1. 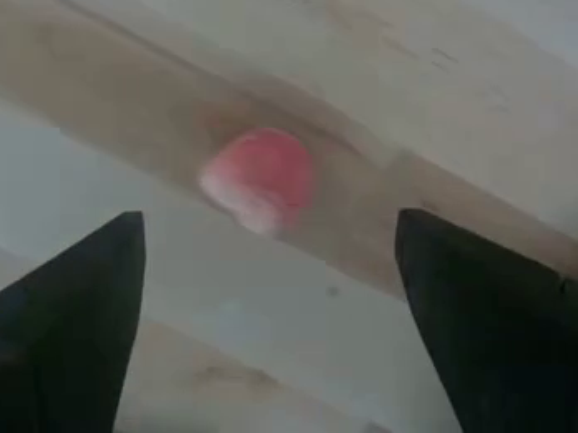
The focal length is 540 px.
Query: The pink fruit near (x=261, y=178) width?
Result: 2.9 cm
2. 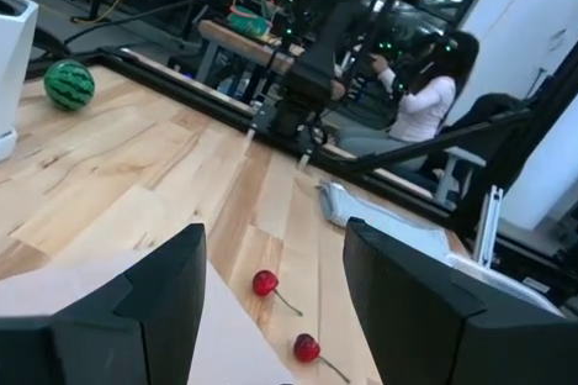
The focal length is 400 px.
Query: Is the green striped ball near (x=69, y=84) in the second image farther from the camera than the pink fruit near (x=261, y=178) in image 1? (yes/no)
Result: yes
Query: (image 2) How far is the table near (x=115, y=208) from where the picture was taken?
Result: 38.4 cm
